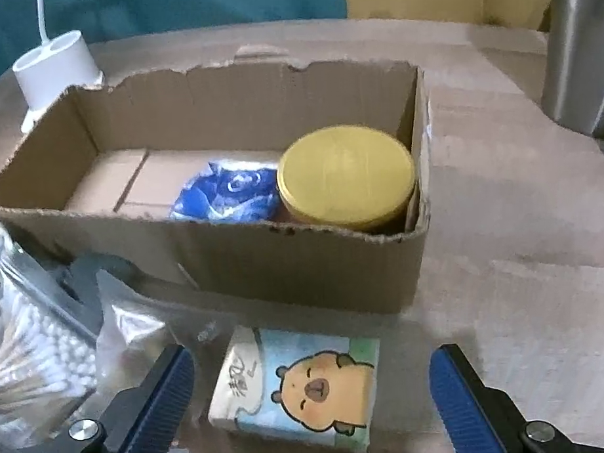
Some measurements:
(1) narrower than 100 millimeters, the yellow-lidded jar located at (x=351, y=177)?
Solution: yes
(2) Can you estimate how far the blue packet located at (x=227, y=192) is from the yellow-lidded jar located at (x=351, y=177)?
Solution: approx. 96 millimeters
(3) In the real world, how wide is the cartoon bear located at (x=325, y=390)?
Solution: approx. 35 millimeters
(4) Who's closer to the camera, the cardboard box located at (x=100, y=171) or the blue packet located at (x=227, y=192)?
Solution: the blue packet
